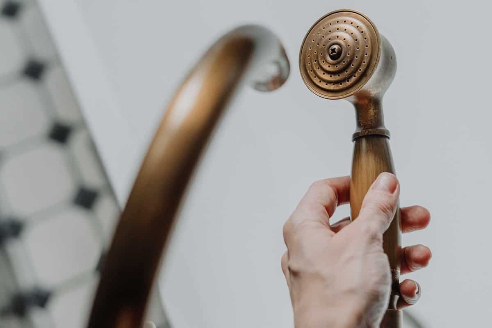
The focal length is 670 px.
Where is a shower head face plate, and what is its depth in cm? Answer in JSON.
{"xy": [339, 53], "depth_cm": 43.3}
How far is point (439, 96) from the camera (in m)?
0.541
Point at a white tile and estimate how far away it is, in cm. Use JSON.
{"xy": [62, 246], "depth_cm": 73.0}
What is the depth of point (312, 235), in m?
0.446
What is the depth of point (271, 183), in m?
0.608
